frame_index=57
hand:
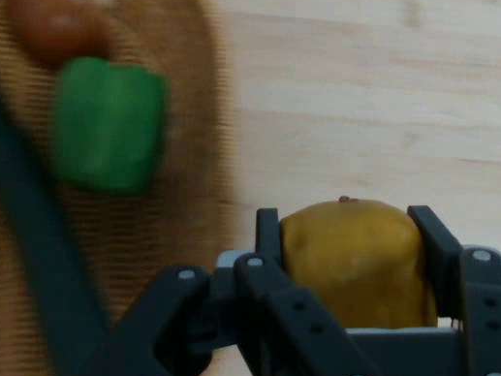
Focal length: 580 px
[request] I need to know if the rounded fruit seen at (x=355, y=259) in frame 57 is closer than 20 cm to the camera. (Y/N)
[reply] Y
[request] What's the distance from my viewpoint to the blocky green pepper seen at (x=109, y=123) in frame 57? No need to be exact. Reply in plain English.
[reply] The camera's distance to the blocky green pepper seen at (x=109, y=123) in frame 57 comes out to 34 cm.
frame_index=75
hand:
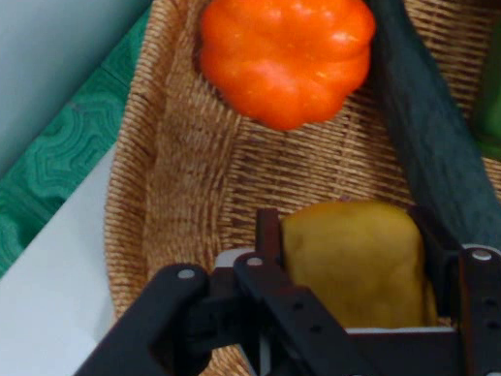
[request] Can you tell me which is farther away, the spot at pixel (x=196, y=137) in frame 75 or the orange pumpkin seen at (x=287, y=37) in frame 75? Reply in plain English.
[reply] Between the spot at pixel (x=196, y=137) in frame 75 and the orange pumpkin seen at (x=287, y=37) in frame 75, the one lying at greater depth is the spot at pixel (x=196, y=137) in frame 75.
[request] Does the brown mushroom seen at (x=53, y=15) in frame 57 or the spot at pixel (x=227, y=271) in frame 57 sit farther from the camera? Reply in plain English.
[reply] As for the brown mushroom seen at (x=53, y=15) in frame 57 and the spot at pixel (x=227, y=271) in frame 57, the farther away is the brown mushroom seen at (x=53, y=15) in frame 57.
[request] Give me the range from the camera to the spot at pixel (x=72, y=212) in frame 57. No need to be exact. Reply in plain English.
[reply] The depth at the spot at pixel (x=72, y=212) in frame 57 is 38 cm.
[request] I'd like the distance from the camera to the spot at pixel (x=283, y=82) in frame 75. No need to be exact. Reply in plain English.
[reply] The spot at pixel (x=283, y=82) in frame 75 is at a depth of 28 cm.
